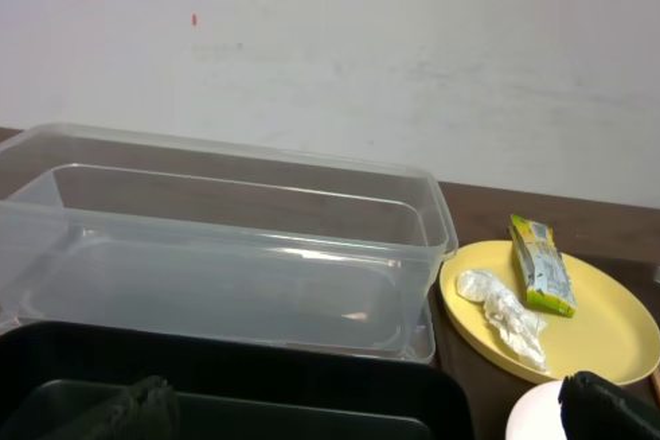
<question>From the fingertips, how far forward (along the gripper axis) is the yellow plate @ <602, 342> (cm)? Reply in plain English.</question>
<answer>The forward distance from the fingertips along the gripper's axis to the yellow plate @ <602, 342> is 22.3 cm.</answer>
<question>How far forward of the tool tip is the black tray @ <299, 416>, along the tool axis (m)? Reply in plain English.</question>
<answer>Depth-wise, along the approach, the black tray @ <299, 416> lies in front of the fingers by 0.127 m.</answer>
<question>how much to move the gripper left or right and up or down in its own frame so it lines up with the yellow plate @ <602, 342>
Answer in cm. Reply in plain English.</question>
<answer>The sideways and vertical offset from the gripper's axis to the yellow plate @ <602, 342> is 20.1 cm to the right and 16.5 cm down.</answer>
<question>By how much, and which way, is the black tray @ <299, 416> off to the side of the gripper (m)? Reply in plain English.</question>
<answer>Lining my fingers up with the black tray @ <299, 416> takes a sideways move of 0.042 m to the left.</answer>
